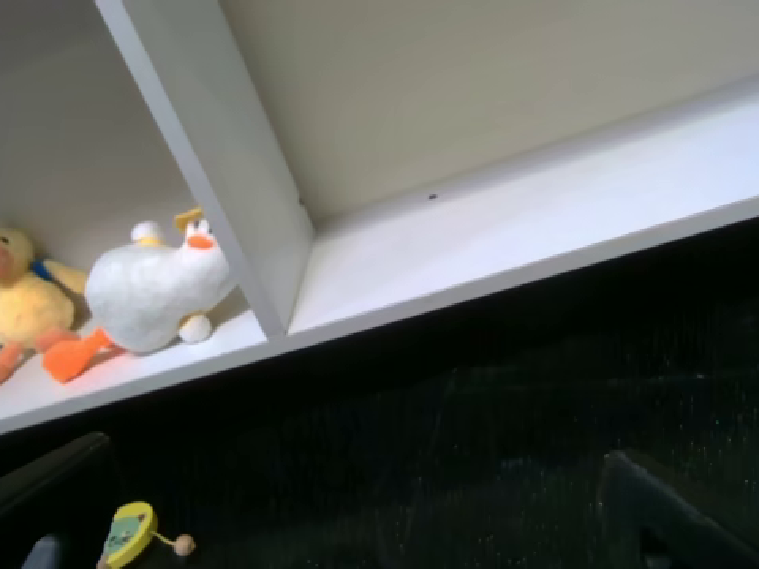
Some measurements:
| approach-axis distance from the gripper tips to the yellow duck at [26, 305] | 28.9 cm |
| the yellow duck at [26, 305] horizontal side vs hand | Left |
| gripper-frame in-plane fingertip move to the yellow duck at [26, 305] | 28.6 cm to the left and 14.0 cm down |
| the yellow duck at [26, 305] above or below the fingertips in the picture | Above |
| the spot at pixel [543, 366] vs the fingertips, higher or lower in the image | Higher |
